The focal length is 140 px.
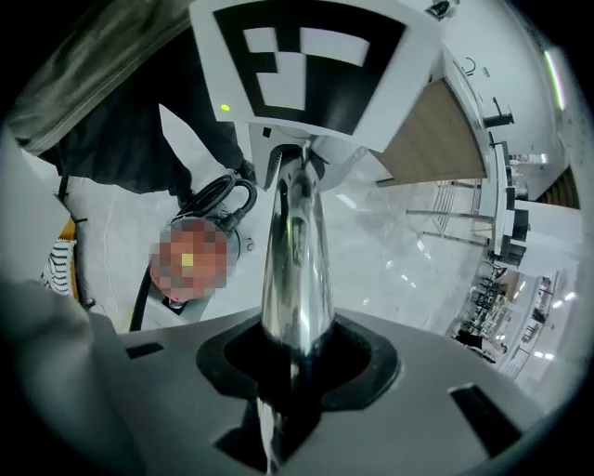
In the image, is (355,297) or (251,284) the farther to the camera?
(355,297)

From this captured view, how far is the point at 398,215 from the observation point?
1.07 m

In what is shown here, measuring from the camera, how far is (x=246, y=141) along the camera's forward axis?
28.01 inches

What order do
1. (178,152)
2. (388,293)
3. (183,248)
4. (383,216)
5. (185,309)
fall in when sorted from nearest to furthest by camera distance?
(183,248)
(185,309)
(178,152)
(383,216)
(388,293)

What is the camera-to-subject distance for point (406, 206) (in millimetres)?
1084

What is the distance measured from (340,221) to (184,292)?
93.1cm

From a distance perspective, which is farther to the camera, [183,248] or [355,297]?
[355,297]

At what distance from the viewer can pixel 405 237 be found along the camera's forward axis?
1.14 metres

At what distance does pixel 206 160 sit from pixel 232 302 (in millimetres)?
923

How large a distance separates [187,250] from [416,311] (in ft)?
8.24

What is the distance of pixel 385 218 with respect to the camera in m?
1.04

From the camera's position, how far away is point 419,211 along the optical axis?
3.132 ft

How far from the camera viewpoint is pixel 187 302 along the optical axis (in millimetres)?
461

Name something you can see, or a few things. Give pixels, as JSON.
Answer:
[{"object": "black-and-white square marker", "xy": [302, 56]}]

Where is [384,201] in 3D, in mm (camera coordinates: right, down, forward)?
(703, -293, 1013)

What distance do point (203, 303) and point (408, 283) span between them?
184.7 centimetres

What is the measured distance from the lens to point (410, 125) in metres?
0.39

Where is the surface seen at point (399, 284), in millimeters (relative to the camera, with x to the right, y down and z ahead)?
(1071, 496, 1251)
